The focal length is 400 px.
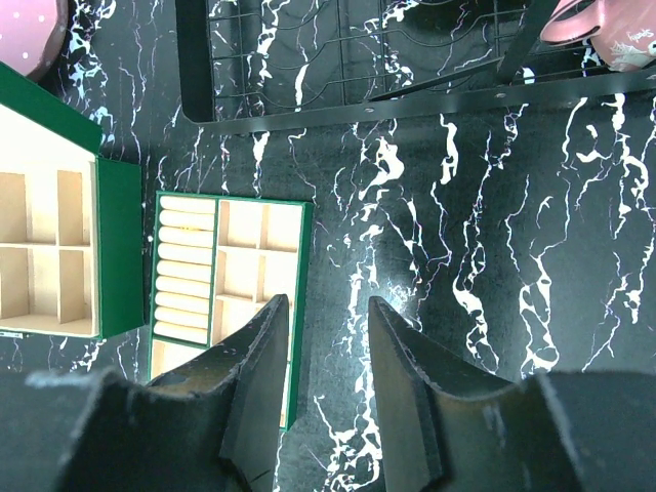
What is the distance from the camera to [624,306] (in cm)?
32.2

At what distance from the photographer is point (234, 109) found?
1.294ft

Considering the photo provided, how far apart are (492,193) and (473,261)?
0.061 meters

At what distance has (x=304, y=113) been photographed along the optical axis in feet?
1.011

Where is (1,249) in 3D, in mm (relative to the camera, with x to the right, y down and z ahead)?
(-360, -1, 433)

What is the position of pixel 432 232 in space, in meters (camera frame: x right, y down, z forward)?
(0.088, -0.016, 0.356)

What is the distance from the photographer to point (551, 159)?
329 mm

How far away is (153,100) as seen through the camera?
416 millimetres

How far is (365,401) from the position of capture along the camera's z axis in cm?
37.9

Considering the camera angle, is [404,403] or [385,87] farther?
[385,87]

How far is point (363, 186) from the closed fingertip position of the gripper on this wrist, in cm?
23.4

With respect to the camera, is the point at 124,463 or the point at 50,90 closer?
the point at 124,463

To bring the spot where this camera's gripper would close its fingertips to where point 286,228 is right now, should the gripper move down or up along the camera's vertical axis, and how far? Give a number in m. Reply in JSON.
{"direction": "up", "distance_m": 0.040}

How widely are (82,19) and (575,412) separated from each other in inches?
22.03

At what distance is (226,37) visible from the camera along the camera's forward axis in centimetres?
39.3

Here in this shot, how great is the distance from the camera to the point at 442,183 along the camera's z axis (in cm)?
35.1

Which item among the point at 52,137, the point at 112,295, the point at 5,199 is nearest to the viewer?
the point at 52,137

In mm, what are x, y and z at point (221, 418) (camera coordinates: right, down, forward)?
(-16, 25, 59)

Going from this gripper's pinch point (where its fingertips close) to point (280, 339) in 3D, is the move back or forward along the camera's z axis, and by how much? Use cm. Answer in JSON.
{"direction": "back", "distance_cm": 2.9}

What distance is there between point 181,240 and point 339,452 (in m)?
0.258

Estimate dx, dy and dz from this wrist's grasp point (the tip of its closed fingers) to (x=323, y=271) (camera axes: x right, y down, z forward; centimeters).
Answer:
(-0.6, 0.0, 23.2)

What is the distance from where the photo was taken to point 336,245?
377 mm

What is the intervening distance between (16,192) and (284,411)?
38.3 centimetres

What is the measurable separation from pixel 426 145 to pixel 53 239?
417mm

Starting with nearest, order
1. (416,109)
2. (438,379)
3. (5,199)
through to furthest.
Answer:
1. (438,379)
2. (416,109)
3. (5,199)

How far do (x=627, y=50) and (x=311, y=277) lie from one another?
295mm

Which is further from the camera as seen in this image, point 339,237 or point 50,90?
point 50,90
